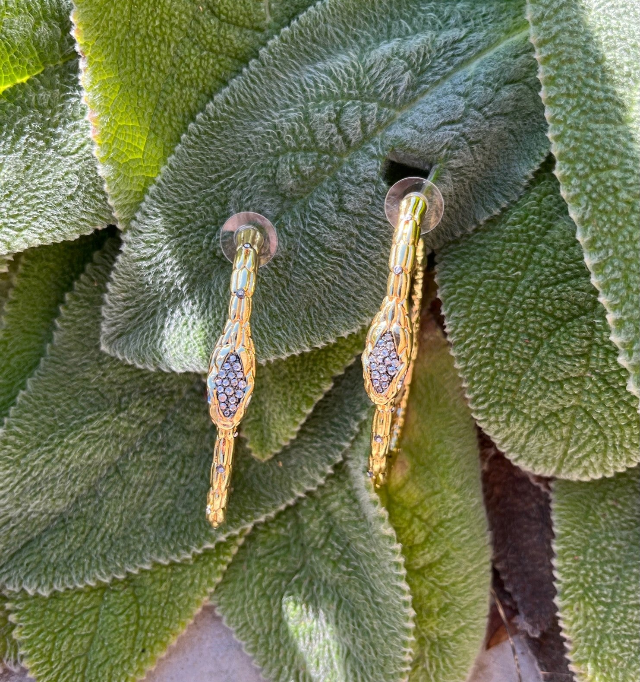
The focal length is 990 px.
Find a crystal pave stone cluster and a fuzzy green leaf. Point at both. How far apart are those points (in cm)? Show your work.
Crystal pave stone cluster: at (230, 385), depth: about 16.2 cm
Fuzzy green leaf: at (294, 393), depth: about 17.6 cm
Gap in the image plane: about 1.0 cm
Depth gap = 17.6 - 16.2 = 1.4 cm
Total distance = sqrt(gap in the image plane^2 + depth gap^2) = sqrt(1.0^2 + 1.4^2) = 1.7 cm
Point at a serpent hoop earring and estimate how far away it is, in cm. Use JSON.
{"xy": [236, 348], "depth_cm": 16.1}
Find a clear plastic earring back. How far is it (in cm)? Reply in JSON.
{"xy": [420, 191], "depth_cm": 16.3}
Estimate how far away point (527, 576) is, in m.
0.19
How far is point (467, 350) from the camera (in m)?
0.17
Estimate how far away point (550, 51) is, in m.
0.15
